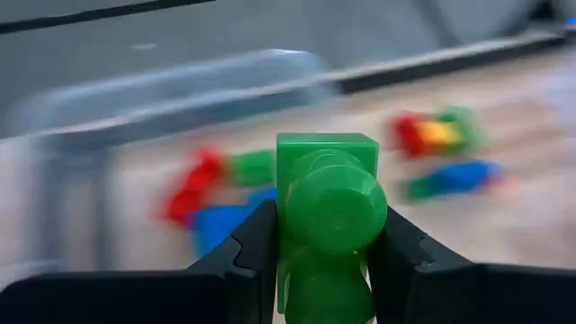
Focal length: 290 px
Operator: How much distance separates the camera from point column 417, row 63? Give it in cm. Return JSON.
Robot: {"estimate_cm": 44.2}
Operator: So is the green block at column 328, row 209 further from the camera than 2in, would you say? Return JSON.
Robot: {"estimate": true}
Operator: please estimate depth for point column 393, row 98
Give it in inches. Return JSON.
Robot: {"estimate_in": 17.0}
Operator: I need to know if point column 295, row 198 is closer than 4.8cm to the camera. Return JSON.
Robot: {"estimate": false}
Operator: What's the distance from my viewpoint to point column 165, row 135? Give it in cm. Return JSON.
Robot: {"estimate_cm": 40.2}
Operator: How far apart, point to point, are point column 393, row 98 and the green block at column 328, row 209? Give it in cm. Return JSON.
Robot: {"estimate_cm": 40.1}
